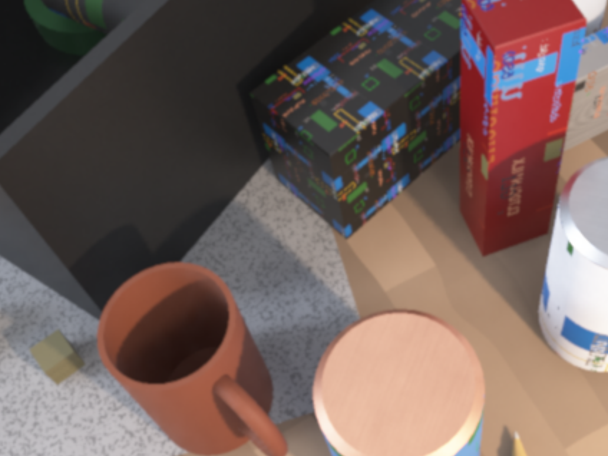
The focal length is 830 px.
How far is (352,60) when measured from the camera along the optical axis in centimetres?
48.4

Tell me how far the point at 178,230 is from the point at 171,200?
27 mm

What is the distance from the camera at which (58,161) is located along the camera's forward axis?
40.6 cm

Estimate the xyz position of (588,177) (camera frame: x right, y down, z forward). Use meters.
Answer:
(0.134, -0.024, 0.381)

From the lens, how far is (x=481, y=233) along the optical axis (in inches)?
19.17

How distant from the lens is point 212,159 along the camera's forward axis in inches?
20.21

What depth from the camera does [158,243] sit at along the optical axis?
506 millimetres

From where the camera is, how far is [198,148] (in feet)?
1.625

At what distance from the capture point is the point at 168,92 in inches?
17.67

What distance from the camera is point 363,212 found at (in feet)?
1.700

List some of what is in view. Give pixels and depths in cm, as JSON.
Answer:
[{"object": "cube", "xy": [58, 357], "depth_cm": 49.2}, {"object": "mug", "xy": [178, 342], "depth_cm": 47.9}, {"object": "can", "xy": [402, 415], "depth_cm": 34.9}, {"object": "box", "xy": [515, 105], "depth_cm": 38.7}]

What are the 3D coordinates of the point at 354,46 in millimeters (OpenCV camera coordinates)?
(30, -108, 490)

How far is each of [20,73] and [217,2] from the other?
254 millimetres
